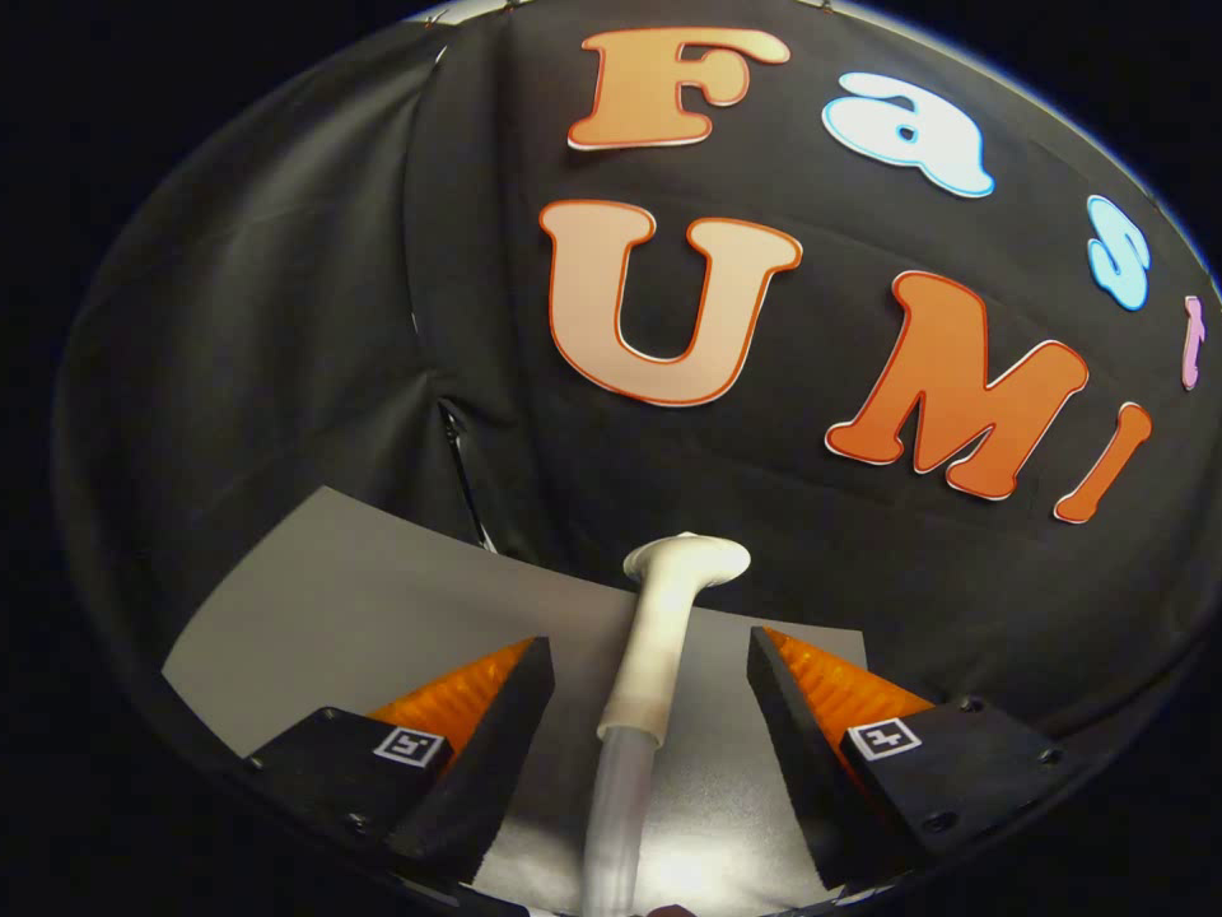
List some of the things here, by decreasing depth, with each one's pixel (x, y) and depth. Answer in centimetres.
orange letter: [937, 363], 48.3 cm
orange letter: [593, 241], 47.0 cm

